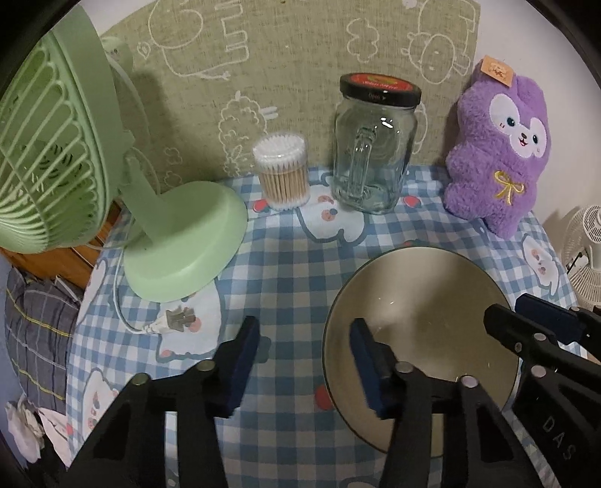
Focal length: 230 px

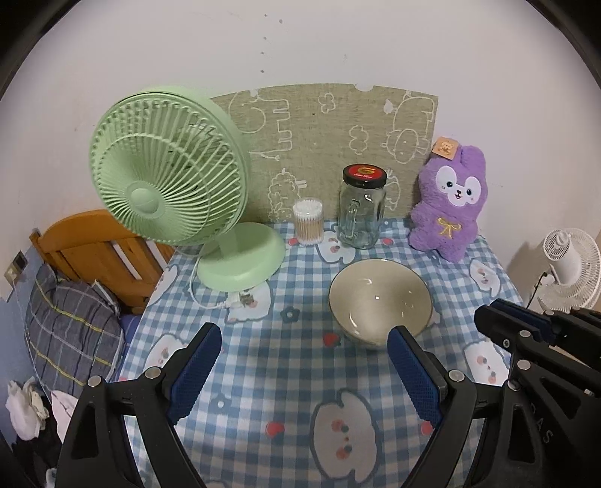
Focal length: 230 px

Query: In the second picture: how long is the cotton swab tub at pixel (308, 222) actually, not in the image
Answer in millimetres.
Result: 84
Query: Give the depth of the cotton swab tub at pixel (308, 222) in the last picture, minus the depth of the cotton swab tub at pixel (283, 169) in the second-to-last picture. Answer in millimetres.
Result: 186
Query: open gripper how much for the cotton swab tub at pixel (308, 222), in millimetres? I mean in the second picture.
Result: 52
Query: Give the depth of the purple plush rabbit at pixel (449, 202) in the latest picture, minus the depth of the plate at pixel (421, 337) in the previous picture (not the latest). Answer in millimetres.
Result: 186
